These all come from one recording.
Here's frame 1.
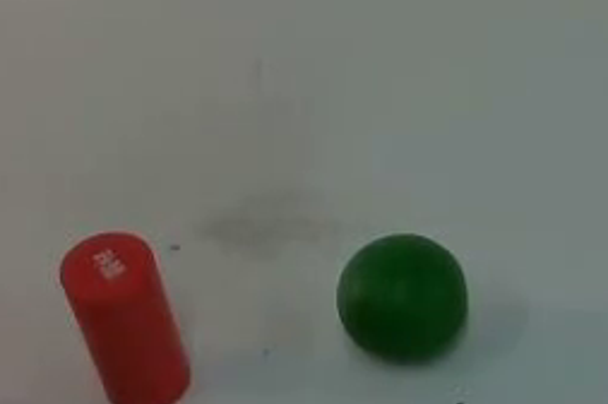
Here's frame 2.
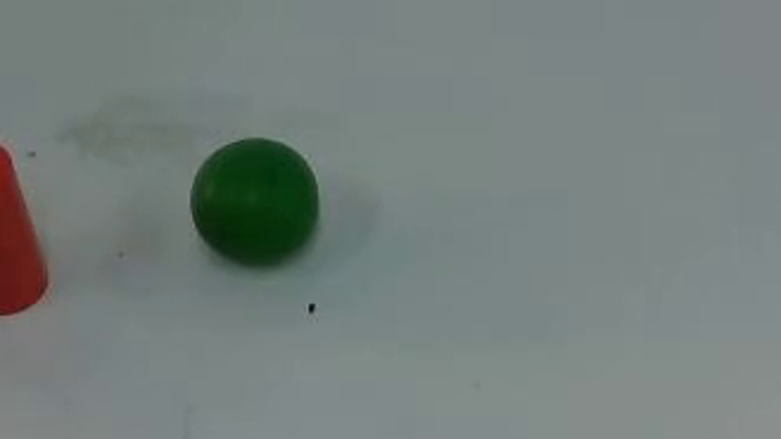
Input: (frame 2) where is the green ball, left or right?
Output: left
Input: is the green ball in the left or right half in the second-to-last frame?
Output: right
